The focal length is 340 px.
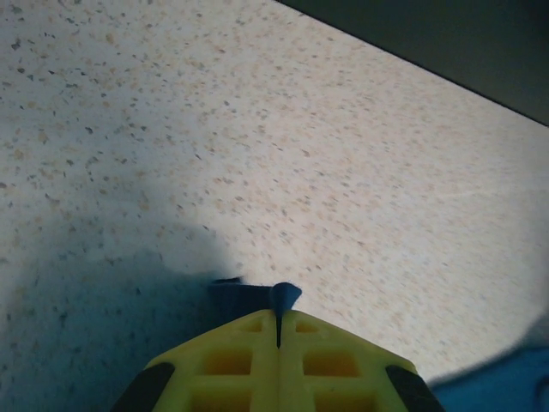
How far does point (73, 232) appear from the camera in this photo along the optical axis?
0.516 ft

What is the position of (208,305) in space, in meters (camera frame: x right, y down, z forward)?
(-0.037, 0.057, 0.188)

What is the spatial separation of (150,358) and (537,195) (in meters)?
0.477

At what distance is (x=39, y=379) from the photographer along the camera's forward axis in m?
0.146

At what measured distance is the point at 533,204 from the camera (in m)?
0.411

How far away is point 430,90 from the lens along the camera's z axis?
12.46 inches

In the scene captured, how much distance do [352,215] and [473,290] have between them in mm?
176

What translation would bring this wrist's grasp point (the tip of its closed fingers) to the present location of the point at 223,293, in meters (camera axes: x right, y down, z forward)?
(-0.029, 0.013, 0.087)

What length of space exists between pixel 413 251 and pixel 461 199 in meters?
0.091

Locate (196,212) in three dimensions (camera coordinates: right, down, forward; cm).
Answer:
(-4.4, 0.4, 18.9)

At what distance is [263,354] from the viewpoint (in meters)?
0.067

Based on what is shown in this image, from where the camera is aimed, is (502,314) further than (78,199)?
Yes

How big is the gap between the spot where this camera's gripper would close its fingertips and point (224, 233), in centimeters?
10.9

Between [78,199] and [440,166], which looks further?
[440,166]

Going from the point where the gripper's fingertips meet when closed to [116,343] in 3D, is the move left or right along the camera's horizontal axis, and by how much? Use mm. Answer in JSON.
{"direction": "left", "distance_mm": 79}

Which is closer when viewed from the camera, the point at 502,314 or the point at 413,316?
the point at 413,316

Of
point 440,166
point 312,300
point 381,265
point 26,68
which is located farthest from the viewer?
point 440,166

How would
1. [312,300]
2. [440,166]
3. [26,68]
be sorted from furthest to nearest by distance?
[440,166]
[312,300]
[26,68]

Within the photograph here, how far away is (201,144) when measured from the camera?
0.193 m

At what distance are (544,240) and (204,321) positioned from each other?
1.466 feet

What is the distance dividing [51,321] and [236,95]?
15.5cm

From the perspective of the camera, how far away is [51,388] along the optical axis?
148 mm

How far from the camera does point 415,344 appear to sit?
0.276 m

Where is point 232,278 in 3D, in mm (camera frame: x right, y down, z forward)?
(-25, 43, 197)

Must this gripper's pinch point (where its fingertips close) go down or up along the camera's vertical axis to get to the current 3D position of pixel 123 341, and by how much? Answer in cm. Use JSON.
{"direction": "down", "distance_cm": 3.3}

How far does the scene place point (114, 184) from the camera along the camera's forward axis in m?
0.168

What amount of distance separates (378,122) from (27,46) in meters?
0.235
